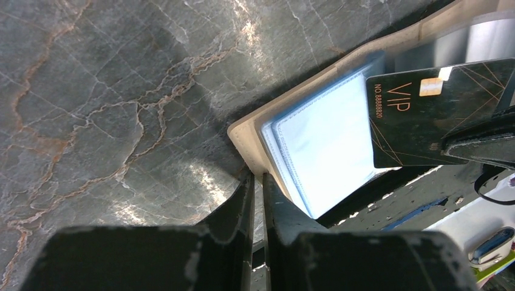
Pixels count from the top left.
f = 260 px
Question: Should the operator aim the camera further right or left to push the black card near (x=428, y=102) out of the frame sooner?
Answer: left

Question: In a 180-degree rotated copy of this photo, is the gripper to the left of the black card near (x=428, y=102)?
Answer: no

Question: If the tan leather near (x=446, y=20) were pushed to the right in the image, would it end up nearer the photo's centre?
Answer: no

